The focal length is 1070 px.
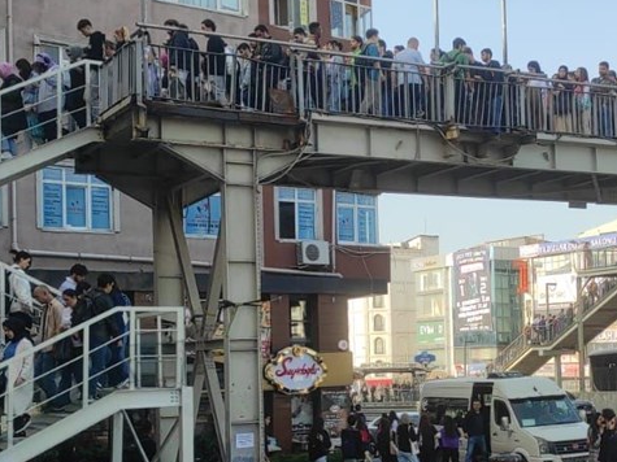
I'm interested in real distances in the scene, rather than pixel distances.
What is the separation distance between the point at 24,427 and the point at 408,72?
8.77 m

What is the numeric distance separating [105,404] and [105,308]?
6.40ft

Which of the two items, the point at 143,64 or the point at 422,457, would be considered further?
the point at 422,457

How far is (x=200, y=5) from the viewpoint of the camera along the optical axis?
30420 mm

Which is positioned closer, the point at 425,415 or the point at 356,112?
the point at 356,112

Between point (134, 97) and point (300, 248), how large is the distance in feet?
47.9

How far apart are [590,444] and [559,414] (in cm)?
105

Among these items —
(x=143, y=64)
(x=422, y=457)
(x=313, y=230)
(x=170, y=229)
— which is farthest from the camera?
(x=313, y=230)

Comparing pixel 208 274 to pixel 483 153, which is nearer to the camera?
pixel 483 153

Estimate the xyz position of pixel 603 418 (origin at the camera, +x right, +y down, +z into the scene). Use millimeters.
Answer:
(5021, 3193, 17659)

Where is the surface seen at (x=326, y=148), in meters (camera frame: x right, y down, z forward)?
(0.33, -1.37, 18.16)

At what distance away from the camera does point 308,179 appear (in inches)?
801

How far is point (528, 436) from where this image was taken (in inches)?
970

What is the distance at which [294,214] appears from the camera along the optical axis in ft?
102

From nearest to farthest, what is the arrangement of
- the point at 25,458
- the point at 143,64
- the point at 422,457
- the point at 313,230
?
the point at 25,458, the point at 143,64, the point at 422,457, the point at 313,230

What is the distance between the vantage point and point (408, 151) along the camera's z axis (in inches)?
743

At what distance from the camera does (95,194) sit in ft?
92.3

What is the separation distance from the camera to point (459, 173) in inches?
800

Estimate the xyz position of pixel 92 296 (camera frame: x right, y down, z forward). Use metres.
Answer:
(-3.14, 0.98, 16.23)

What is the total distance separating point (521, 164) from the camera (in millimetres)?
19767

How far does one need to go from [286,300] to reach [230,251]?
549 inches

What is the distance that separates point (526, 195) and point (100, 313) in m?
9.66

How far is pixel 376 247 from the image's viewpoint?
32608 millimetres
